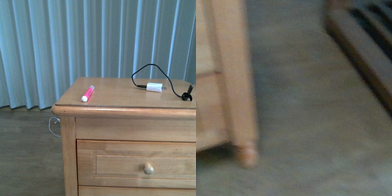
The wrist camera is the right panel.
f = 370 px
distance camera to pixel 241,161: 24.6 in
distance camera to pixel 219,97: 18.7 in
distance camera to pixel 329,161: 25.8 in
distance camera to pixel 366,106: 29.0 in
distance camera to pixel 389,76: 27.8 in
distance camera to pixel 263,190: 24.3 in
